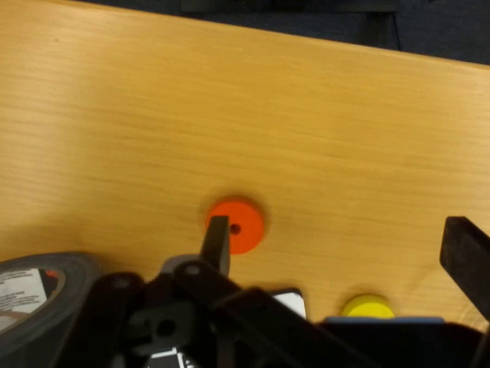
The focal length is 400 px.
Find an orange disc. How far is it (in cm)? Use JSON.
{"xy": [245, 216], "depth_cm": 24.7}
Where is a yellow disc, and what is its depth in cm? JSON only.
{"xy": [367, 304], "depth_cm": 26.3}
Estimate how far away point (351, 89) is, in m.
0.237
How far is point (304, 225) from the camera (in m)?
0.259
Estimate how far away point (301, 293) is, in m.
0.270
